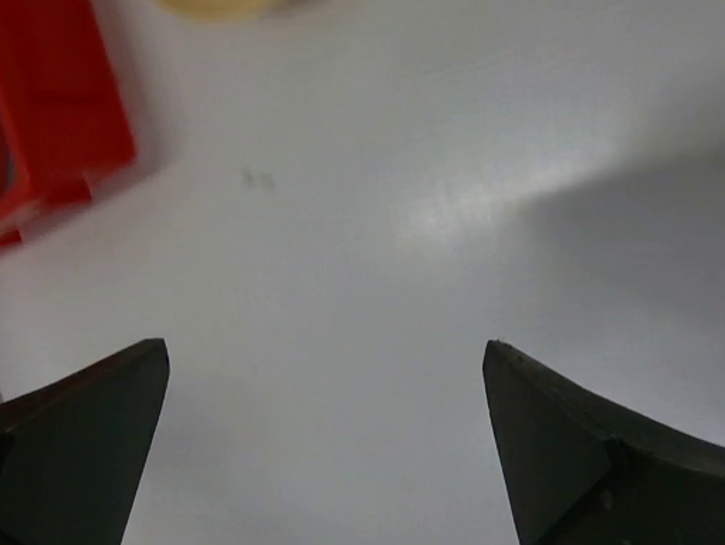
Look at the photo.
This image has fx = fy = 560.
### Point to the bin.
(34, 90)

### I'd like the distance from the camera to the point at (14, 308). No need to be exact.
Close to 56 centimetres.

